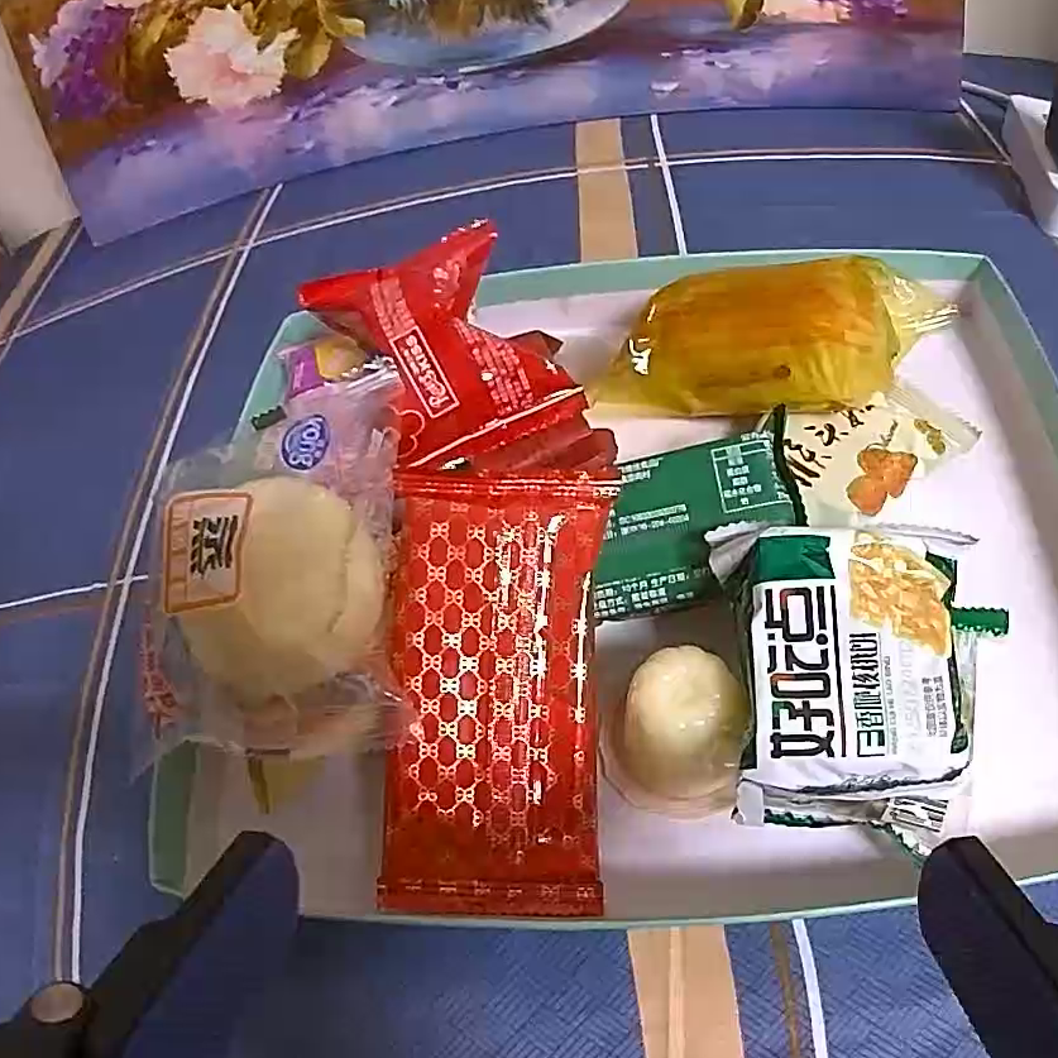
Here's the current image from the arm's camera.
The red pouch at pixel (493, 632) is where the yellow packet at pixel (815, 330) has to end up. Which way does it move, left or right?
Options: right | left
left
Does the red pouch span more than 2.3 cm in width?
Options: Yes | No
Yes
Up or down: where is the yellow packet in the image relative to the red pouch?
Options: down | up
up
